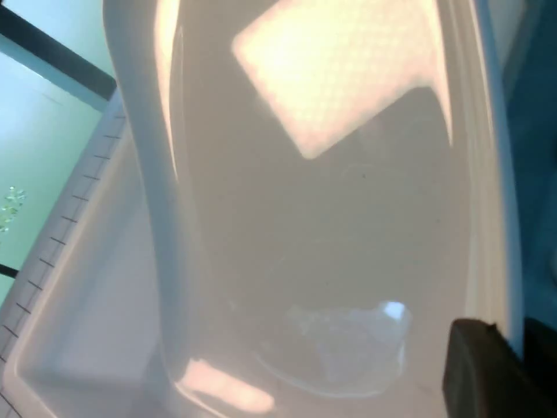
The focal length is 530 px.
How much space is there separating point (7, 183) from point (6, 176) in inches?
0.89

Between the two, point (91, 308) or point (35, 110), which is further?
point (35, 110)

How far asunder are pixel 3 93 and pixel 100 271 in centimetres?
124.4

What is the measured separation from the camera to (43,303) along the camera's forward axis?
555 millimetres

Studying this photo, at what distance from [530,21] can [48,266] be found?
2.419 feet

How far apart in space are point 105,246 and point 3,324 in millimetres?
391

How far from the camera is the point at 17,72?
1.597 metres

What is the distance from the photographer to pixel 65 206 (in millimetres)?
884

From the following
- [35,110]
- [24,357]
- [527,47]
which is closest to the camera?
[527,47]

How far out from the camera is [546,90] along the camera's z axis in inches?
16.00

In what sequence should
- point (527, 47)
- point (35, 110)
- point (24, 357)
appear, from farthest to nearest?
point (35, 110) > point (24, 357) > point (527, 47)

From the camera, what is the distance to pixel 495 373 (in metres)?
0.085

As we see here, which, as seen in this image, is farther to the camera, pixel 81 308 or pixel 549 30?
pixel 81 308

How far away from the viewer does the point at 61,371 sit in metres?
0.558

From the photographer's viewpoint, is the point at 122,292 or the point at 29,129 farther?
the point at 29,129

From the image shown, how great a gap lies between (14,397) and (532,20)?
0.565 m

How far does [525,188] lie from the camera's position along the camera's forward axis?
422 millimetres

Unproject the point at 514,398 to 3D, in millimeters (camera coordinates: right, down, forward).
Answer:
(36, 29, 79)

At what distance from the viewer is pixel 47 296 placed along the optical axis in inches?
21.86

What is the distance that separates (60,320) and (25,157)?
126.1cm

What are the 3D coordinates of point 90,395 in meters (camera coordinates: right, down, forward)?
(-0.190, 0.189, 0.542)

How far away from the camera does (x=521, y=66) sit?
382 mm

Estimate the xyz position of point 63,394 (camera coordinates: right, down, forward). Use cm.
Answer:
(-20.8, 18.0, 52.0)
